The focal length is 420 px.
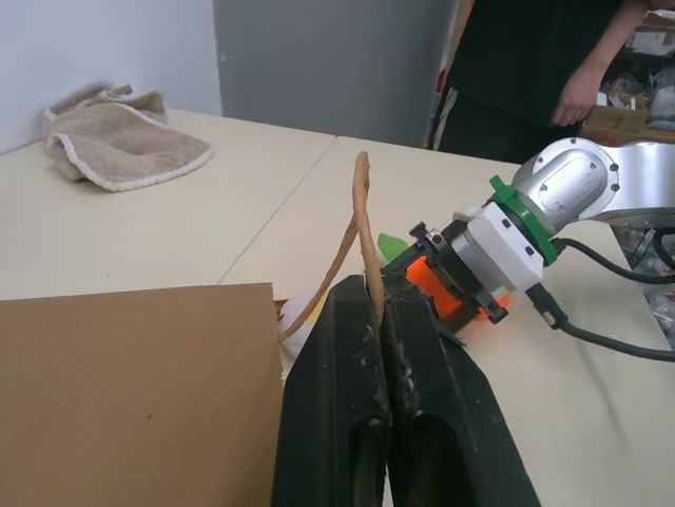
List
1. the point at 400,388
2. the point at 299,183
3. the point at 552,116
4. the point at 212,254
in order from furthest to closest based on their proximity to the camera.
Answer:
the point at 552,116
the point at 299,183
the point at 212,254
the point at 400,388

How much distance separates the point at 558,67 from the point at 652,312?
2.168ft

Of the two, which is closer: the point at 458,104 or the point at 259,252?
the point at 259,252

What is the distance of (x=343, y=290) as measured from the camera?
0.08 metres

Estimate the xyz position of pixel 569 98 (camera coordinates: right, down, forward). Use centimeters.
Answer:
(48.1, -32.5, 85.8)

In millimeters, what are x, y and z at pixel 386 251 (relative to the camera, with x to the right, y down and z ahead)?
(42, -4, 344)

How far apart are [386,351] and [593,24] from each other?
3.348 ft

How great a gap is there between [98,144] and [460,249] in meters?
0.49

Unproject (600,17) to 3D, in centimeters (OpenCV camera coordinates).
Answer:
(52.0, -46.9, 81.5)

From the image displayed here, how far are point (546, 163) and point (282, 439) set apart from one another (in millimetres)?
279

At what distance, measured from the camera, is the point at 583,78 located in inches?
33.29

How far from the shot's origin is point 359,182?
0.321 feet

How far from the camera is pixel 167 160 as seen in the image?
0.57 meters

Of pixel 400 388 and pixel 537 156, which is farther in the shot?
pixel 537 156

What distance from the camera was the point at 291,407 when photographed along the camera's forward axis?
62 millimetres

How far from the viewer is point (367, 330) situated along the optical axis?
6.8 centimetres

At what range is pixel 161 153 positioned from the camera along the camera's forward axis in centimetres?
58.5

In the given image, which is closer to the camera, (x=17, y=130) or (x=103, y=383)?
(x=103, y=383)

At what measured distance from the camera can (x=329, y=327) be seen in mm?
70

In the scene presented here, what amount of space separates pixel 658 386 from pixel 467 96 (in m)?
0.75

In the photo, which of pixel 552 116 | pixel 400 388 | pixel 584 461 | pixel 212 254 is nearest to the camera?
pixel 400 388

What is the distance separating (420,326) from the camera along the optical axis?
69 mm

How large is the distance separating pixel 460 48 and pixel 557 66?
20.1cm
